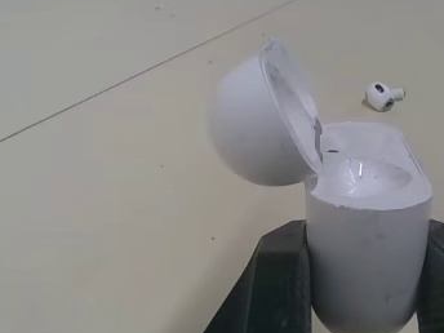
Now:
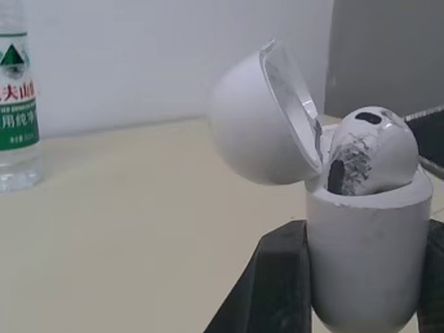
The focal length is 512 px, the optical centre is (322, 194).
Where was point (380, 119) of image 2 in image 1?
moved
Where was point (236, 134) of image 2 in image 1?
moved
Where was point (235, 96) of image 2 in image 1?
moved
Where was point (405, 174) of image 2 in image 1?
moved
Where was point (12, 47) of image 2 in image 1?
out of view
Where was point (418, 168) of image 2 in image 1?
moved
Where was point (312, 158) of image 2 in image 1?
moved
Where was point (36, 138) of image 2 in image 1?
out of view
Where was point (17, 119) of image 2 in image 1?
out of view
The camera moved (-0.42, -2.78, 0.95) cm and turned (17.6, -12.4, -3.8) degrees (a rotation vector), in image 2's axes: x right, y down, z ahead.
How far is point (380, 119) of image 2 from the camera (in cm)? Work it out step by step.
Same point in image 1: it moved, so can't triangulate
Estimated depth ≈ 7.8 cm
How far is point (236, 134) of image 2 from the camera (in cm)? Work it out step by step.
Same point in image 1: it moved, so can't triangulate
Estimated depth ≈ 7.4 cm
